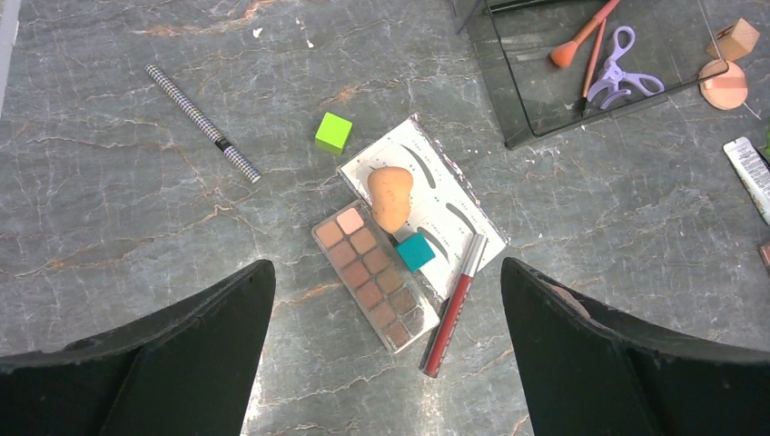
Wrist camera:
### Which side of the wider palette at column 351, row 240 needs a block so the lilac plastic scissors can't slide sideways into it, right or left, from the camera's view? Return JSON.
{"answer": "right"}

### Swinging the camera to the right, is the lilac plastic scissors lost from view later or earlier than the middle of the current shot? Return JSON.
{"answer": "later"}

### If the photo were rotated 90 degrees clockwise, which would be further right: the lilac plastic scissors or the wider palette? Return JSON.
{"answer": "the lilac plastic scissors"}

